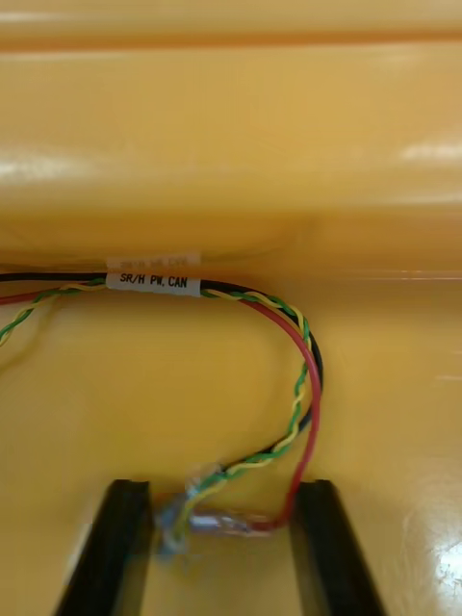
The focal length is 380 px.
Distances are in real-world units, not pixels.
d(pixel x=78, y=343, pixel x=47, y=565) ... 6.4 cm
sensor-to-pixel x=47, y=565 distance ... 10.5 cm
sensor-to-pixel x=144, y=301 distance ... 10.1 cm
pixel x=78, y=343 distance from lens ... 10.2 cm
pixel x=384, y=387 camera depth ... 10.0 cm
pixel x=213, y=484 depth (from camera) ... 10.3 cm
